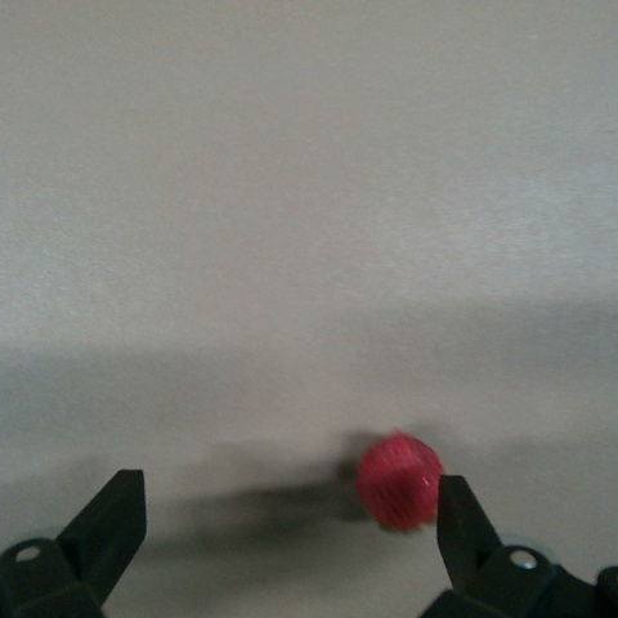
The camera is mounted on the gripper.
Report the horizontal and vertical correction that brings the gripper in line with the small red strawberry. Roughly is fine. Tell me briefly.
=> Move 0.04m right and 0.01m up.
Can you tell how far the small red strawberry is from the camera? Roughly is fine. Tell me briefly.
=> Around 0.17m.
